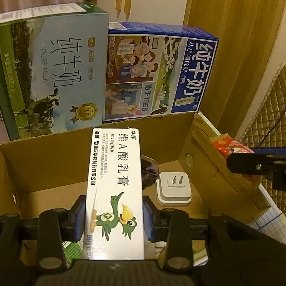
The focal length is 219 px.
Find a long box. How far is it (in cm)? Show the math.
Position in the image: (115, 184)
Endpoints: (86, 194), (142, 193)
Apparent size = √((142 − 86)² + (194 − 193)²) = 56 px
Actual size ≈ 3.8 cm
Distance from the camera = focal length × actual size ÷ apparent size = 219 × 3.8 ÷ 56 = 14.9 cm
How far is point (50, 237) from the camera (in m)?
0.08
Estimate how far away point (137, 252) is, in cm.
12.0
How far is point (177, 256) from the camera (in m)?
0.06
